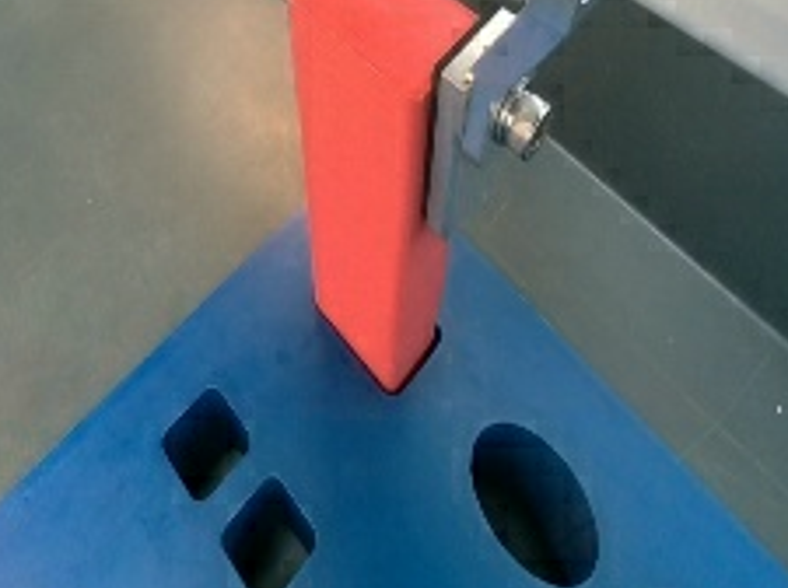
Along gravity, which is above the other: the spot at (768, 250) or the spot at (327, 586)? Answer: The spot at (327, 586).
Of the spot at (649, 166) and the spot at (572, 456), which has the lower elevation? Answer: The spot at (649, 166).
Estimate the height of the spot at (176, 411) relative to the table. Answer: About 4.9 centimeters.
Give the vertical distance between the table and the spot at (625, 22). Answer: About 6.2 centimeters.
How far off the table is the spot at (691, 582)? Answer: About 4.9 centimeters.
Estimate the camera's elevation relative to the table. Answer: About 22.7 centimeters.
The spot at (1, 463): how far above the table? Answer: About 0.0 centimeters.
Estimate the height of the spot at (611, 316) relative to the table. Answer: About 0.0 centimeters.
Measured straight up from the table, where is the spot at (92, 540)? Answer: About 4.9 centimeters.
